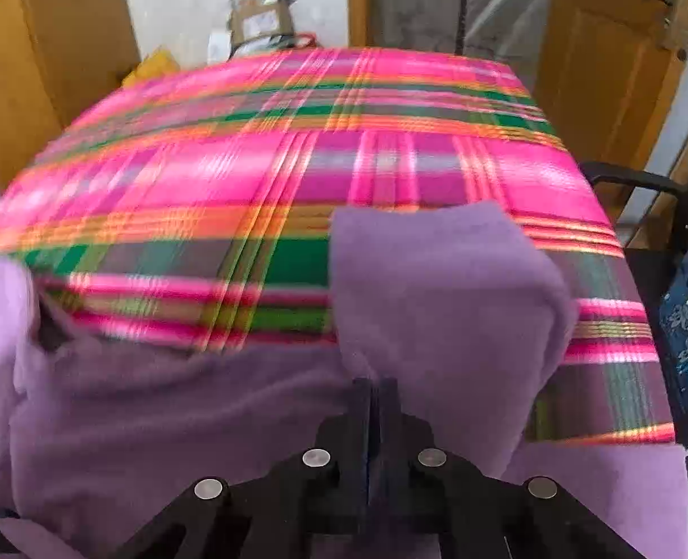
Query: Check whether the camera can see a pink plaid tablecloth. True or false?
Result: True.
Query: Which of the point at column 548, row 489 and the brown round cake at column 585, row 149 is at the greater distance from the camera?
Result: I can't find the brown round cake in this picture.
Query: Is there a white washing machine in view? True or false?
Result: False.
